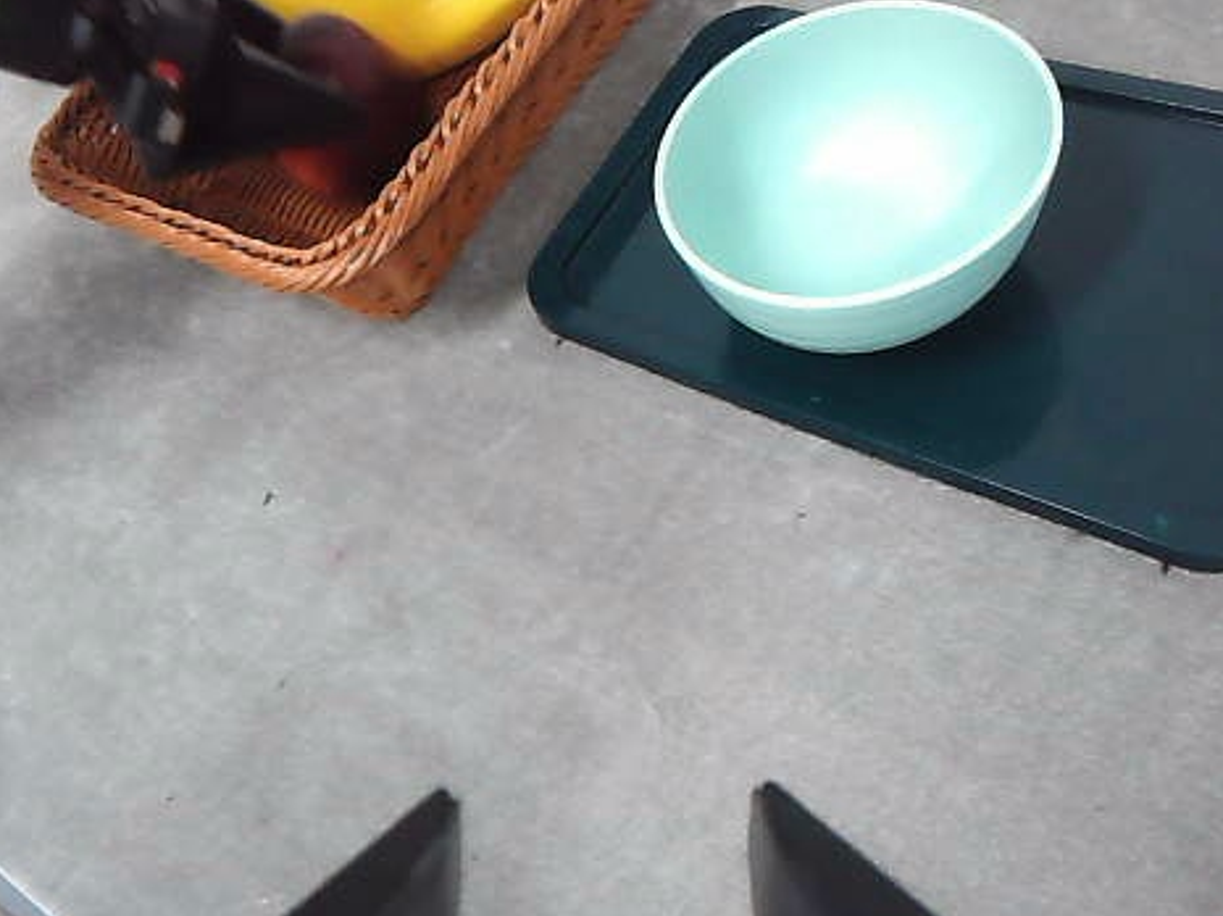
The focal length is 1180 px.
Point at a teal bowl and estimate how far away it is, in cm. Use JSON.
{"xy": [856, 169], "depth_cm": 40.7}
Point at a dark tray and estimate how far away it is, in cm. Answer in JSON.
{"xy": [1153, 388], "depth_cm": 35.2}
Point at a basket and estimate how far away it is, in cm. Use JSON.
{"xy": [598, 3], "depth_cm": 46.9}
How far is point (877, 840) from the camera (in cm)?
31.9
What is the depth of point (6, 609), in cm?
45.4
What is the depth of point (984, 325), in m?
0.382
